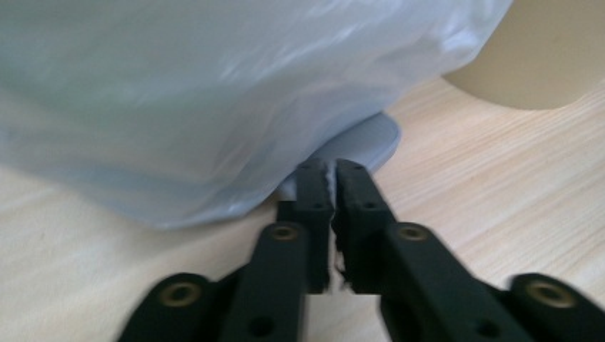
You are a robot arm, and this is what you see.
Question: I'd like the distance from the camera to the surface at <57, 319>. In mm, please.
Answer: 124 millimetres.

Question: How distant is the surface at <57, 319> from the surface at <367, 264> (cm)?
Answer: About 13.0 centimetres, straight-line.

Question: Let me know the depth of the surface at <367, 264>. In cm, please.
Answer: About 7.9 centimetres from the camera.

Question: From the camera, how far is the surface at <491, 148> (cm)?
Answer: Its depth is about 19.1 centimetres.

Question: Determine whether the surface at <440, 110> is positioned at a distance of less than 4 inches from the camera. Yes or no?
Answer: no

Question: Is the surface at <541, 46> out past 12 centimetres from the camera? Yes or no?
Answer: yes

